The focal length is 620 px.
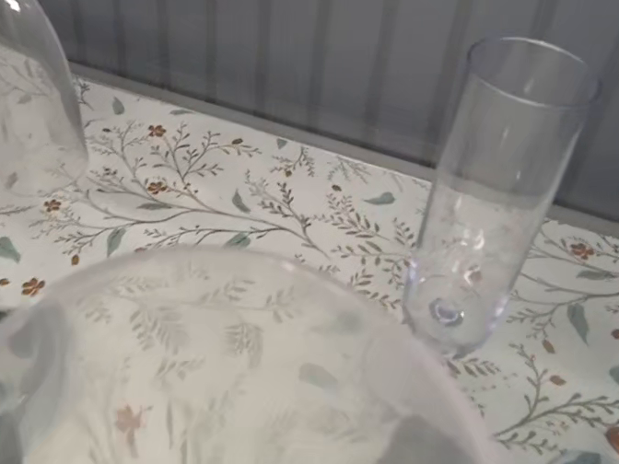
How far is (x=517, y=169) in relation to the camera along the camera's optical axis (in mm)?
246

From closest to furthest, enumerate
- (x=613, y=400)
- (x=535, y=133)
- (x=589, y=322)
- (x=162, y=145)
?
(x=535, y=133), (x=613, y=400), (x=589, y=322), (x=162, y=145)

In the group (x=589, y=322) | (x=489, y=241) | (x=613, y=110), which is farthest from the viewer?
(x=613, y=110)

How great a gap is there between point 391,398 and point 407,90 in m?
0.503

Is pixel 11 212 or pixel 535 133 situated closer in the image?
pixel 535 133

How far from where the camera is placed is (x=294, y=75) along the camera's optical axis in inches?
23.58

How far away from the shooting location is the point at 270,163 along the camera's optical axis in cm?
56.5

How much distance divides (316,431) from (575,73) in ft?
0.630

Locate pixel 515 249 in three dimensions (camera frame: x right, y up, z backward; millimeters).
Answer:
(82, -4, -281)

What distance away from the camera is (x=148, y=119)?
59.2 centimetres

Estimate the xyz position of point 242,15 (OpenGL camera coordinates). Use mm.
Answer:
(-66, 196, -572)

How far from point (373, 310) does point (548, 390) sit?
1.264 ft

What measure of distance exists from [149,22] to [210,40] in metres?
0.073

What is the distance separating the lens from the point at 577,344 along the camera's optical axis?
18.63 inches

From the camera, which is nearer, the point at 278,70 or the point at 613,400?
the point at 613,400

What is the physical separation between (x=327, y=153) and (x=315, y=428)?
48.9 centimetres

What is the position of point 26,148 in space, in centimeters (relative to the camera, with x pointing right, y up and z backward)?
(-17.0, 4.6, -34.7)

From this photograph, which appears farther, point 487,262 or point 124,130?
point 124,130

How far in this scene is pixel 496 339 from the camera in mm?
468

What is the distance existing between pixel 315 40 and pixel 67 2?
0.957 ft

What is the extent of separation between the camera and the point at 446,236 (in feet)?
0.932

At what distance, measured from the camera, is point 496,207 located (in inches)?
10.33

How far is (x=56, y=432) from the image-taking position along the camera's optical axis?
0.093m
